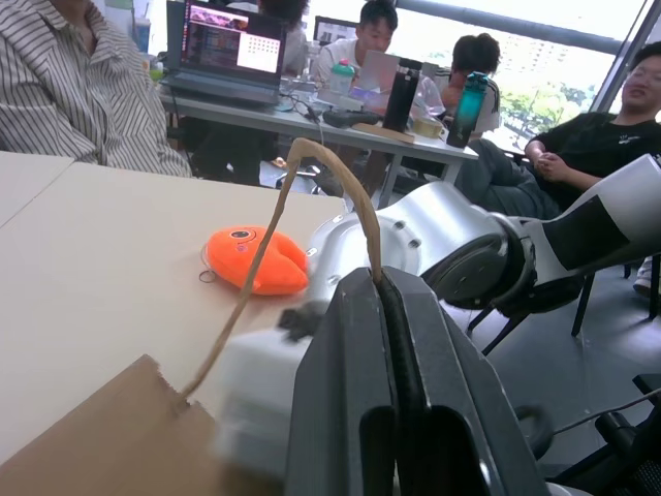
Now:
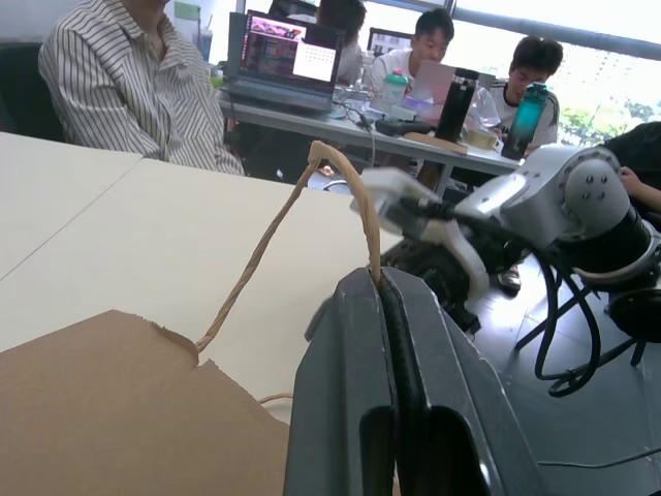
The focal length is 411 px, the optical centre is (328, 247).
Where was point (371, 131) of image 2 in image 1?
[319, 123]
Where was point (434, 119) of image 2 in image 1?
[381, 109]
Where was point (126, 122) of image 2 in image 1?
[56, 121]
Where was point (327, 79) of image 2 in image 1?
[273, 70]
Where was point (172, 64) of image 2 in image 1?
[105, 57]
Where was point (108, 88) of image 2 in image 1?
[32, 85]
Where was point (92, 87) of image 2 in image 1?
[13, 84]
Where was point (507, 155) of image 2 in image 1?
[452, 143]
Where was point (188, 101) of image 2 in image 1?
[125, 96]
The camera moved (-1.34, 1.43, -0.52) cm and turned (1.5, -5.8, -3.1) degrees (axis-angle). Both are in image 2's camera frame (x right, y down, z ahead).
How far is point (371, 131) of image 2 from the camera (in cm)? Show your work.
Match in image 1: (319, 123)
Lens distortion: small
With the camera's turn undone = (319, 123) rotated by (-1.5, 5.8, 3.1) degrees = (367, 135)
Parallax in x = 367 - 371 = -4 px, too small to triangulate
Estimated depth: about 107.9 cm
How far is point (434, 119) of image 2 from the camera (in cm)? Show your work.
Match in image 1: (381, 109)
Lens distortion: small
With the camera's turn undone = (381, 109) rotated by (-1.5, 5.8, 3.1) degrees = (431, 123)
Parallax in y = 123 - 119 = 4 px, too small to triangulate
Estimated depth: about 122.1 cm
